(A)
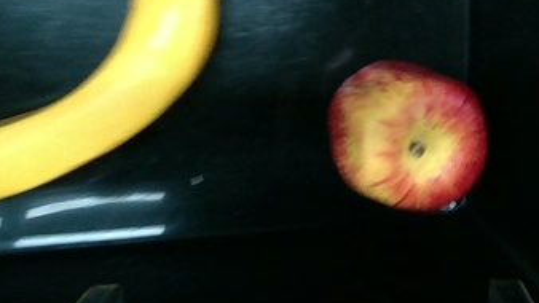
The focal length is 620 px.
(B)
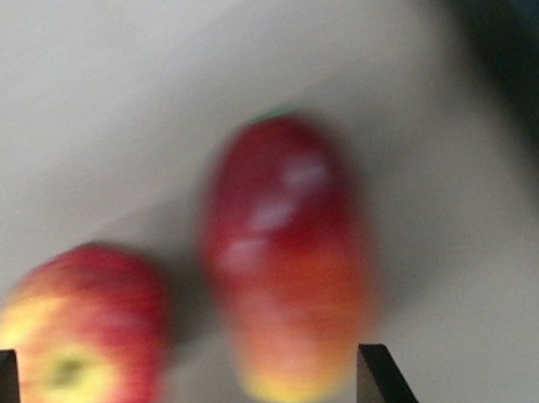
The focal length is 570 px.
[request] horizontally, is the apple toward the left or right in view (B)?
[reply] left
